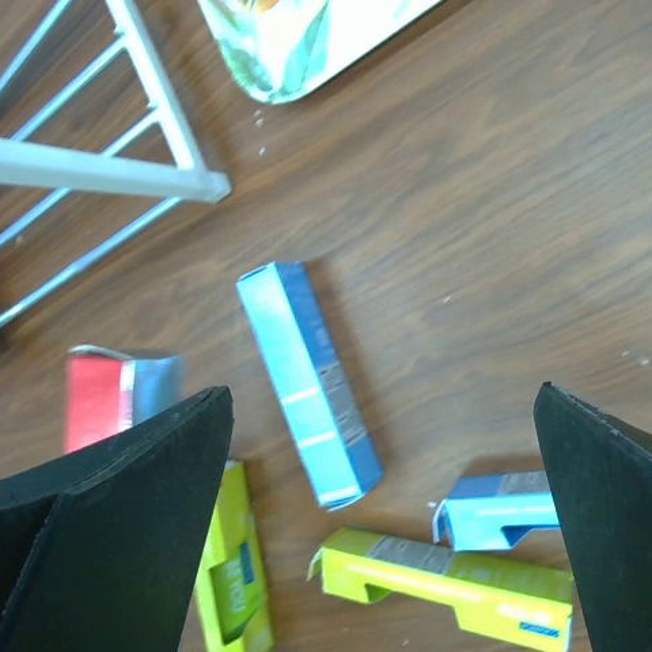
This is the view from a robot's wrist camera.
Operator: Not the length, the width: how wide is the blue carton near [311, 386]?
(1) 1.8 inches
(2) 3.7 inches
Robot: (1) 1.8 inches
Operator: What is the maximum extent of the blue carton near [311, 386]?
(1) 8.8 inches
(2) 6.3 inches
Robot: (2) 6.3 inches
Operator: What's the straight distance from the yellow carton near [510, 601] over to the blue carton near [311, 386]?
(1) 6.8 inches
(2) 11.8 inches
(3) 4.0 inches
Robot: (1) 6.8 inches
